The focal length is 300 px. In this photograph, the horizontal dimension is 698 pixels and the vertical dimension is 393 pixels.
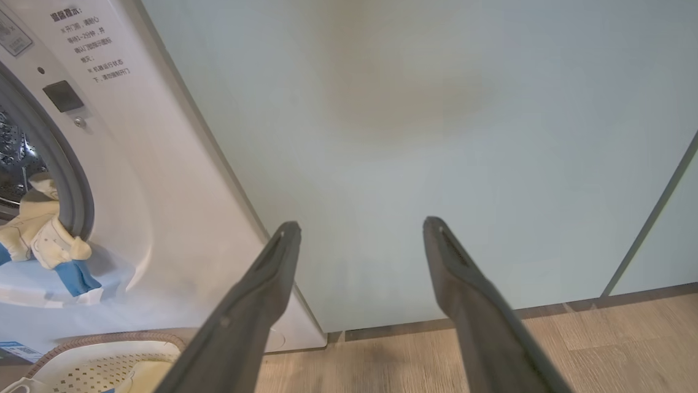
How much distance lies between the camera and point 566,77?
202mm

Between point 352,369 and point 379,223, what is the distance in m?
0.310

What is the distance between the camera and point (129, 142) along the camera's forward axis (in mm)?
234

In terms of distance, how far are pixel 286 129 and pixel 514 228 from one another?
0.252 meters

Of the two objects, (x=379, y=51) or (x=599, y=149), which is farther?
(x=599, y=149)

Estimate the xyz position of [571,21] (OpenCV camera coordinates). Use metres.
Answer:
(0.143, -0.113, 0.177)

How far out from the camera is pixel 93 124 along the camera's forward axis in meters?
0.241

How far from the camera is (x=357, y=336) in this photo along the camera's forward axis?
1.691ft

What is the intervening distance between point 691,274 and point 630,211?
0.210 metres

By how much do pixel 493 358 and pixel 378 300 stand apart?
1.157ft

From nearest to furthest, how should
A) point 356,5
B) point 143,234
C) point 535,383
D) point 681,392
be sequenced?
point 535,383
point 356,5
point 143,234
point 681,392

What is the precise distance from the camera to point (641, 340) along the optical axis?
0.413 metres

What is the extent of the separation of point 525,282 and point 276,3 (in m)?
0.408

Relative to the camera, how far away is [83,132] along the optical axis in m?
0.247

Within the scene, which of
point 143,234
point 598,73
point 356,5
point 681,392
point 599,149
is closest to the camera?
point 356,5

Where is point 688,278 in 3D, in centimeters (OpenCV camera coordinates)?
(47.3, 11.5, 37.3)

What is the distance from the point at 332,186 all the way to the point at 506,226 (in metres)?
0.189

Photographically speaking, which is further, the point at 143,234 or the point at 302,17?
the point at 143,234

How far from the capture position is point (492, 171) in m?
0.259

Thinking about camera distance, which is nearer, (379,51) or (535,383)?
(535,383)

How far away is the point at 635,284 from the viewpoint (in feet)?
1.251

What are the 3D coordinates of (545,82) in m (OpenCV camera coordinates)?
(0.142, -0.082, 0.205)

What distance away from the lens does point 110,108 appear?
0.706ft
